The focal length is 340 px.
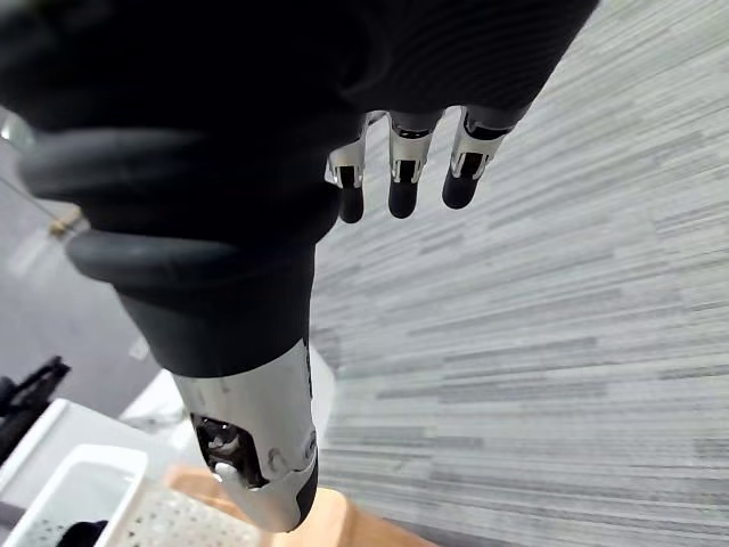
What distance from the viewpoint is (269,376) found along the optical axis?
76mm

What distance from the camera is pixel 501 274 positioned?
91.4cm

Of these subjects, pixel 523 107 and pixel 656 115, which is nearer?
pixel 523 107

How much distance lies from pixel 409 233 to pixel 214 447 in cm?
130.5

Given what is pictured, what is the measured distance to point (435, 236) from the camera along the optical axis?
4.002 ft

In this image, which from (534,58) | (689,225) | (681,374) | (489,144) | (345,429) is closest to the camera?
(534,58)

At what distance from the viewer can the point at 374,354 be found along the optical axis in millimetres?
1019

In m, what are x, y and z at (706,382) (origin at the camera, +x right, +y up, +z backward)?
(0.548, -0.152, -0.523)

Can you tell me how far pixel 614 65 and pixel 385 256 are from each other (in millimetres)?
1056

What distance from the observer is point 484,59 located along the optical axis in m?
0.058

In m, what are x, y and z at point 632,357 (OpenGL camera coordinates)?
(0.495, -0.128, -0.609)

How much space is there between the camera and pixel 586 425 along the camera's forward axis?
0.588 metres

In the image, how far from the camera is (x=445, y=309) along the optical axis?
0.957 m

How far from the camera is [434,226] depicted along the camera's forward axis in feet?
4.164

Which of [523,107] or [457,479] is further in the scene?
[457,479]

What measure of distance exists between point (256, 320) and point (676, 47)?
1.625 metres

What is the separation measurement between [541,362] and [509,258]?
13.08 inches

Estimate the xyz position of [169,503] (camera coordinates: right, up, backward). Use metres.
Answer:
(-0.180, -0.210, -0.327)

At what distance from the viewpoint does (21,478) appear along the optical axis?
0.550 meters

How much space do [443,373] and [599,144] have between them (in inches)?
32.27

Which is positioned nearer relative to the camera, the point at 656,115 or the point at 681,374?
the point at 681,374

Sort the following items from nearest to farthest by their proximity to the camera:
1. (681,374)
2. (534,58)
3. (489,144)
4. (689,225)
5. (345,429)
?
(534,58)
(489,144)
(681,374)
(689,225)
(345,429)

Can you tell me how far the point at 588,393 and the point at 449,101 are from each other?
0.718 m
